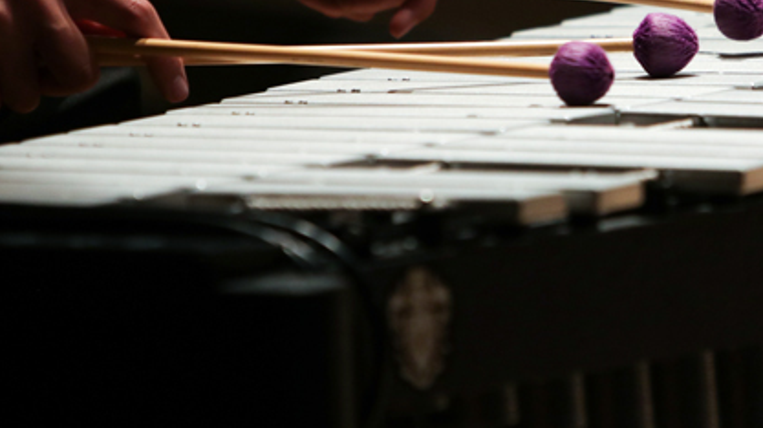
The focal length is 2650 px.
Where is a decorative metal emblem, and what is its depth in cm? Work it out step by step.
Location: (419, 326)
Edge pixels: (419, 266), (419, 388)
Apparent size = 388 − 266 = 122 px
Real size ≈ 7.0 cm
Distance from the camera = focal length × real size / apparent size = 2650 × 7.0 / 122 = 152.0 cm
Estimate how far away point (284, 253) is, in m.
1.498
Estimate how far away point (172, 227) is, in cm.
153.7
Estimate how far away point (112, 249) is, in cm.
152.0
